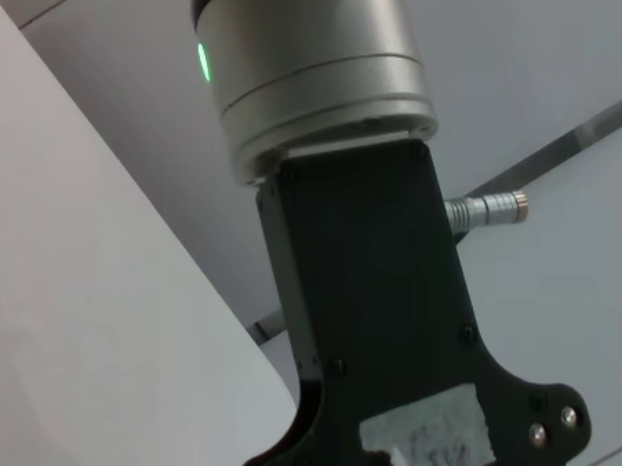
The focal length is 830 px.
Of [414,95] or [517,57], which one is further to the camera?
[517,57]

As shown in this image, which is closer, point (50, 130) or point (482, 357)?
point (482, 357)

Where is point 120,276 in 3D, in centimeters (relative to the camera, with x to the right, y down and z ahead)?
(-12.1, 2.8, 53.4)

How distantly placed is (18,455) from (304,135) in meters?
0.196

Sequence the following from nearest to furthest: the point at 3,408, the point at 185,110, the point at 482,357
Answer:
the point at 482,357, the point at 3,408, the point at 185,110

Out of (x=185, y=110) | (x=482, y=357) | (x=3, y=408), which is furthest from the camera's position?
(x=185, y=110)

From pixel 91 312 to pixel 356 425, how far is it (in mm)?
311

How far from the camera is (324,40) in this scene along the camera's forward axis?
0.609ft

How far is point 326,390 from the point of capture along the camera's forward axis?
0.570ft

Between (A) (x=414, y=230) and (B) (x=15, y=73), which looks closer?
(A) (x=414, y=230)

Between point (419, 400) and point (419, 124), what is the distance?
2.46 inches

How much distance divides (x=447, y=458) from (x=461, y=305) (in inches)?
1.31

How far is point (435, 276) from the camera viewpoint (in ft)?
0.606

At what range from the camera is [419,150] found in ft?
0.632

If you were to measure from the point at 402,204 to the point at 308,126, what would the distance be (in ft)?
0.090

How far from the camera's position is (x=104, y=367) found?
0.427 meters

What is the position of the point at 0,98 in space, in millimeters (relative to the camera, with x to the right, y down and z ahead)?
(-193, -83, 534)

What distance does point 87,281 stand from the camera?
1.566 feet

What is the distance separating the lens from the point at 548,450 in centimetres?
17.7

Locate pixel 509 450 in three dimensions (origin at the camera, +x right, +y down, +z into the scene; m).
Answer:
(0.042, 0.046, 0.175)

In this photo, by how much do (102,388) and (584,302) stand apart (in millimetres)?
519

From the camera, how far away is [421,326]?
0.593 ft

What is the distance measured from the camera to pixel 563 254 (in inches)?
32.76
